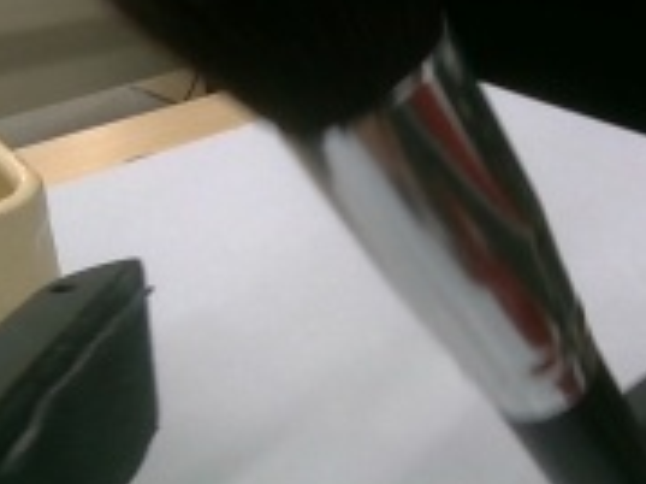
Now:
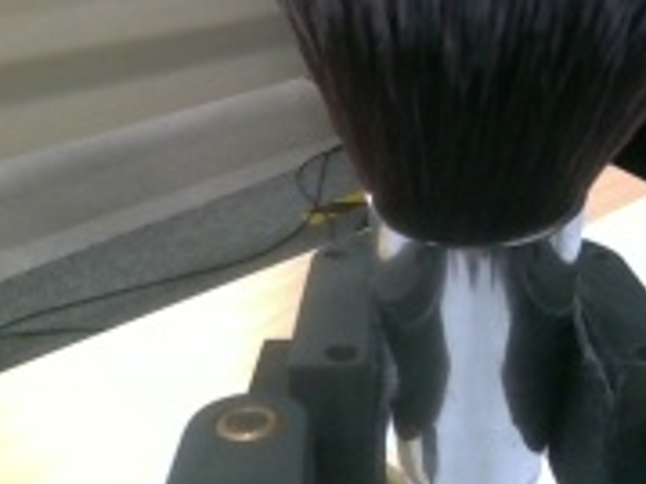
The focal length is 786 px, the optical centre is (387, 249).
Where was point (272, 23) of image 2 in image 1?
[99, 27]
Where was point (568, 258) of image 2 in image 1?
on the gripper
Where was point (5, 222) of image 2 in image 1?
out of view
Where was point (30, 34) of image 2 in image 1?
out of view
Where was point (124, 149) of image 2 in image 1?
out of view
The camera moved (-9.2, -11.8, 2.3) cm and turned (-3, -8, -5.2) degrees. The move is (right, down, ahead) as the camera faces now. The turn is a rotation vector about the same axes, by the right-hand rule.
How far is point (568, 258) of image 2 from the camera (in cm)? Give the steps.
Match in image 1: it moves with the camera, so can't triangulate
Depth by eye: about 8.2 cm
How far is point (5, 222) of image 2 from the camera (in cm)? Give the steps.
Match in image 1: out of view, so can't triangulate
Depth by eye: about 153.7 cm
